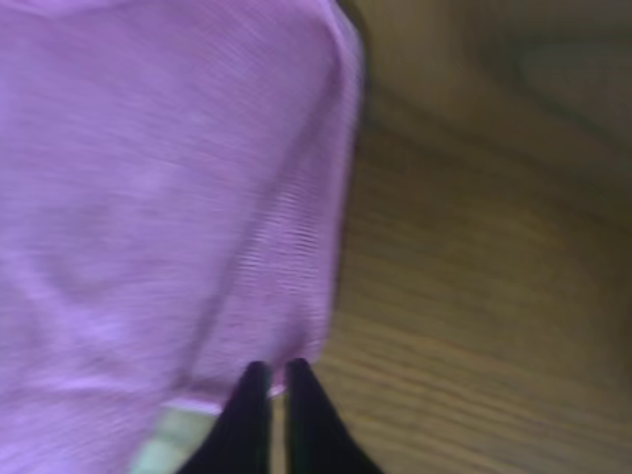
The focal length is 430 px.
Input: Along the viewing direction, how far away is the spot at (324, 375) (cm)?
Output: 17.3
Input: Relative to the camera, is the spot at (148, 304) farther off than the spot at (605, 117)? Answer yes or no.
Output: no
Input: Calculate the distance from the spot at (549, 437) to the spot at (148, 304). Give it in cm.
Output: 17.6
